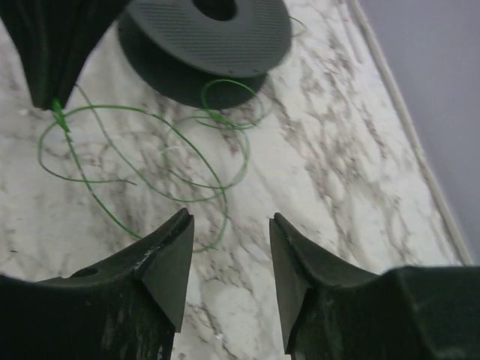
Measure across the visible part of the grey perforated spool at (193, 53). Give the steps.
True size ≈ 18.3 cm
Edge pixels: (125, 53), (286, 53)
Size in the image = 286 - 125 = 161 px
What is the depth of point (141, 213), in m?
0.284
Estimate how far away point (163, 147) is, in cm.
31.5
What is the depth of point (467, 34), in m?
0.434
